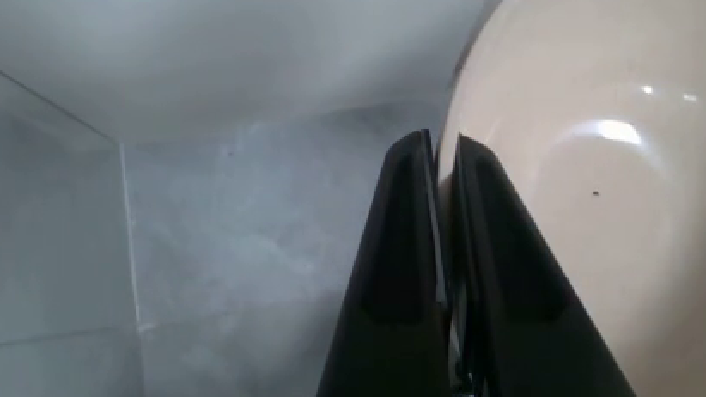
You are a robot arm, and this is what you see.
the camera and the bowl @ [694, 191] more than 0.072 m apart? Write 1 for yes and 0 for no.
1
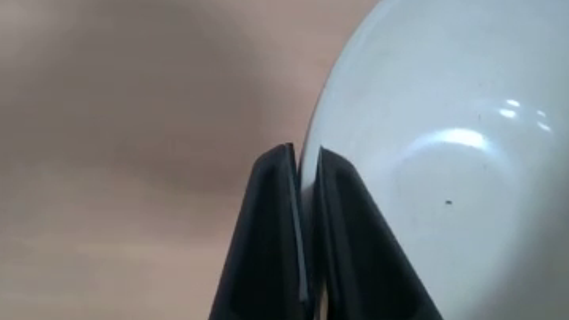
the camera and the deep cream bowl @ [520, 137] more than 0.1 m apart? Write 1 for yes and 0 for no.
1
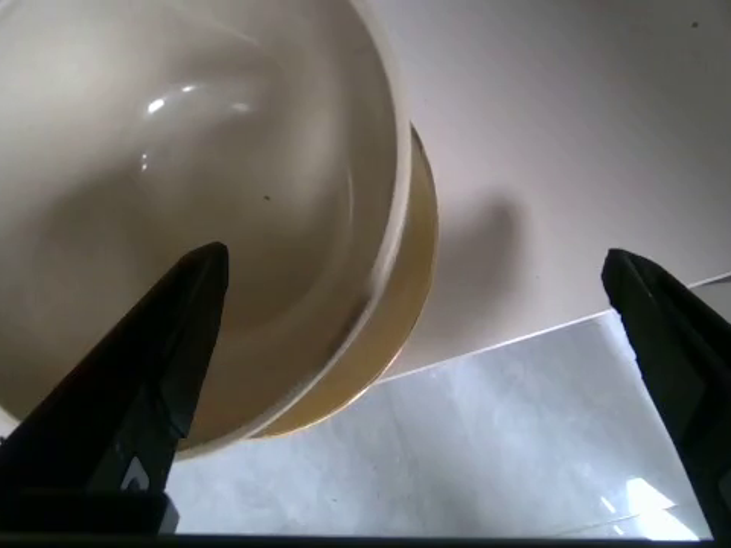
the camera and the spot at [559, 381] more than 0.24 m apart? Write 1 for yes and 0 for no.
1
